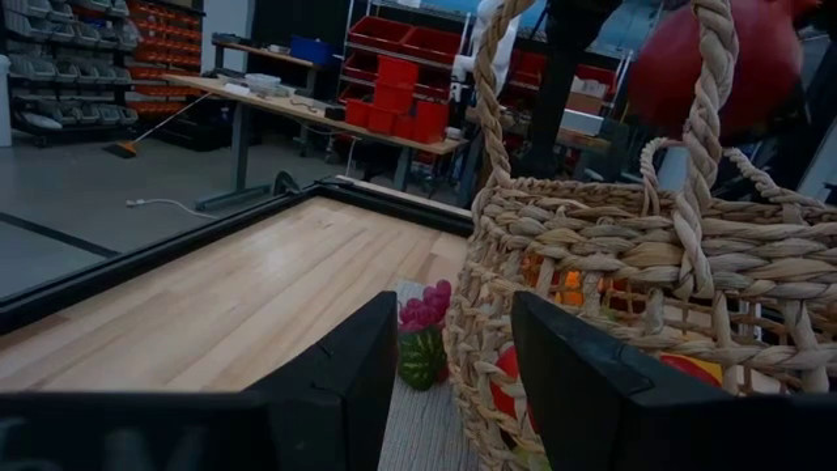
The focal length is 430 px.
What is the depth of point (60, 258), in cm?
190.5
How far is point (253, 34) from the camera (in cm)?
446.8
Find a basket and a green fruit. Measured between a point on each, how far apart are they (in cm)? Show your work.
Basket: pixel (693, 272), depth: about 16.5 cm
Green fruit: pixel (423, 359), depth: about 36.2 cm
Difference in the image plane: about 13.8 cm
Depth difference = 36.2 - 16.5 = 19.7 cm
Straight-line distance = sqrt(difference in the image plane^2 + depth difference^2) = sqrt(13.8^2 + 19.7^2) = 24.1 cm
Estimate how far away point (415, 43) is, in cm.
378.5
